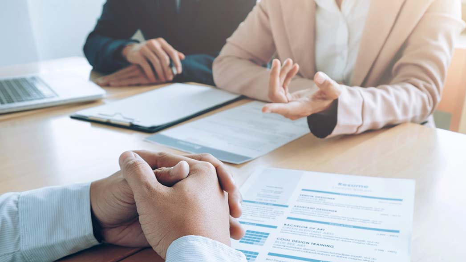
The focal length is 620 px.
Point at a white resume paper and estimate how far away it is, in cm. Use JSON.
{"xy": [234, 133], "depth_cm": 103.5}
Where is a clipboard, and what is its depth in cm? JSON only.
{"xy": [158, 107], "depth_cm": 118.7}
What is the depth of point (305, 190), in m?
0.83
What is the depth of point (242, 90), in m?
1.26
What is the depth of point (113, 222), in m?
0.73
